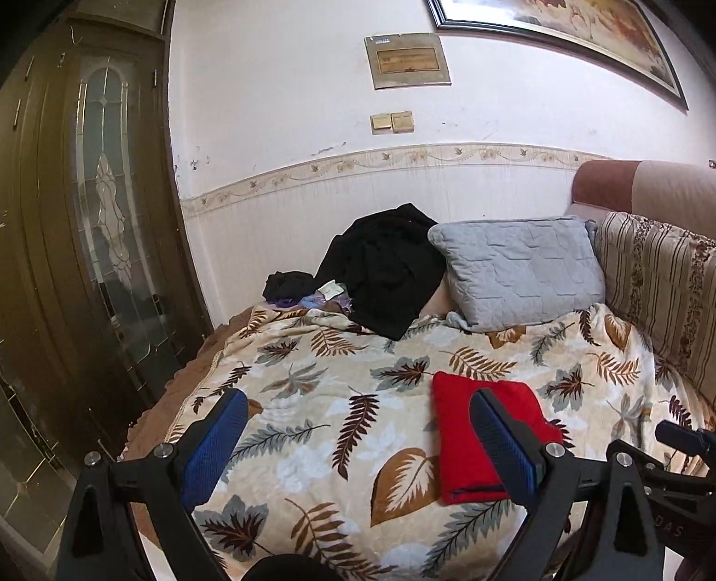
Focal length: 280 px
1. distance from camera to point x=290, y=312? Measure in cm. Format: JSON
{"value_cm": 95.8}
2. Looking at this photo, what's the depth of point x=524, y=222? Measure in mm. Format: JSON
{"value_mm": 795}
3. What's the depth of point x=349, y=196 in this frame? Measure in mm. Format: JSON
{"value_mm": 1129}
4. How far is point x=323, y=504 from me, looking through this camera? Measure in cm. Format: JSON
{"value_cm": 32.2}
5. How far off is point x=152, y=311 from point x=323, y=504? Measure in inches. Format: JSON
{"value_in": 42.0}
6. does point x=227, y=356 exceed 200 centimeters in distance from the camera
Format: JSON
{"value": false}
